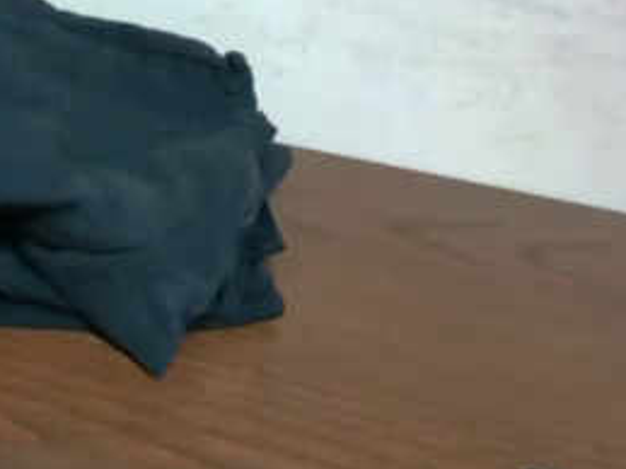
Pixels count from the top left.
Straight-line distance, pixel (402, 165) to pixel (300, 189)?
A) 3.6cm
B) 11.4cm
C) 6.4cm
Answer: B) 11.4cm
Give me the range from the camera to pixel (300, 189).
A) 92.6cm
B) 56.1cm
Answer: B) 56.1cm
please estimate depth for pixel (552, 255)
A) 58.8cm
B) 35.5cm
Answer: A) 58.8cm
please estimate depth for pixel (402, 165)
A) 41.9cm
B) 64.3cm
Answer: B) 64.3cm
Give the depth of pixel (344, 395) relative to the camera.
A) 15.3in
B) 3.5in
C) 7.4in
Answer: A) 15.3in
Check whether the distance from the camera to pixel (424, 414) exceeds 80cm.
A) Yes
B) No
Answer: B) No
